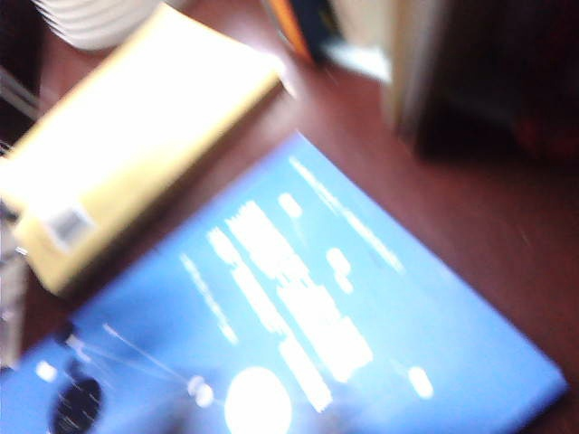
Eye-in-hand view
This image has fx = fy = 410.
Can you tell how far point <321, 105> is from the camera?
About 266 mm
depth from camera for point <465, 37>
About 179 mm
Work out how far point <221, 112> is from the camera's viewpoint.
About 275 mm
